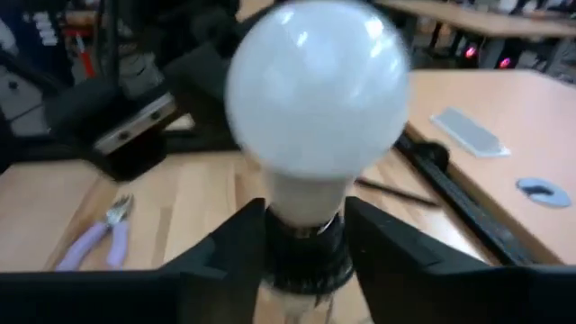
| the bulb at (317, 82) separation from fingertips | 5.3 centimeters |
